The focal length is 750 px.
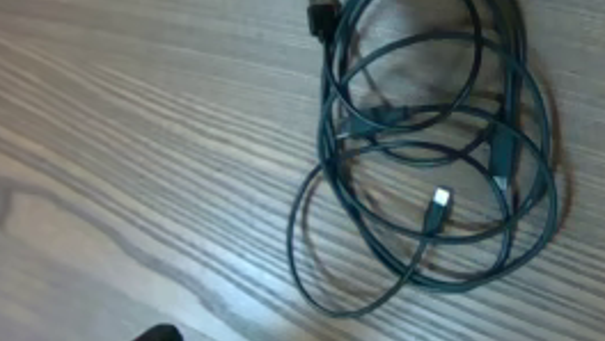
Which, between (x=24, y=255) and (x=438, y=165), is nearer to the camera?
(x=438, y=165)

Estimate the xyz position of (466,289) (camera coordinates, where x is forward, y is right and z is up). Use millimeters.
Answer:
(392, 87, -63)

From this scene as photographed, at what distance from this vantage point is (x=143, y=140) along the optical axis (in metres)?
0.52

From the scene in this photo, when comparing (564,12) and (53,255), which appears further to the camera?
(53,255)

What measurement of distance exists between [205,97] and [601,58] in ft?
0.82

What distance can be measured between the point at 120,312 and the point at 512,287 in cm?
29.4

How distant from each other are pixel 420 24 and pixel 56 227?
33.1 cm

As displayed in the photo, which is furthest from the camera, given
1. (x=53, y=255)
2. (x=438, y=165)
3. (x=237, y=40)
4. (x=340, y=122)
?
(x=53, y=255)

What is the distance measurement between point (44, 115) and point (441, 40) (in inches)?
12.64

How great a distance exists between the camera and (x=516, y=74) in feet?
1.18

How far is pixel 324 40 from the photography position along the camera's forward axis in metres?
0.41

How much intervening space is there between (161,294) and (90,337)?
0.274 ft

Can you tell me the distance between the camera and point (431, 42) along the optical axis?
15.12 inches

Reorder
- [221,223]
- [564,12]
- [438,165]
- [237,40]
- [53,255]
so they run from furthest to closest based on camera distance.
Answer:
[53,255] > [221,223] > [237,40] > [438,165] > [564,12]

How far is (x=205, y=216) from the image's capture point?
49.6cm

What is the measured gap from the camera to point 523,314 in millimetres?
379

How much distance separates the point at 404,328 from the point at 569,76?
169 millimetres

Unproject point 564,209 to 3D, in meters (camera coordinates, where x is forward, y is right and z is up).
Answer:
(0.357, 0.130, -0.020)

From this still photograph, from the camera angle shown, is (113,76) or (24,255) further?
(24,255)

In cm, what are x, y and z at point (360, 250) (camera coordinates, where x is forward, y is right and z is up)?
(43.1, 3.5, -4.5)

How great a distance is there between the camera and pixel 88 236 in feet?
1.85

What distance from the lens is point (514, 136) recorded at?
1.171 ft

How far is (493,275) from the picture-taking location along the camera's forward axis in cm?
37.7
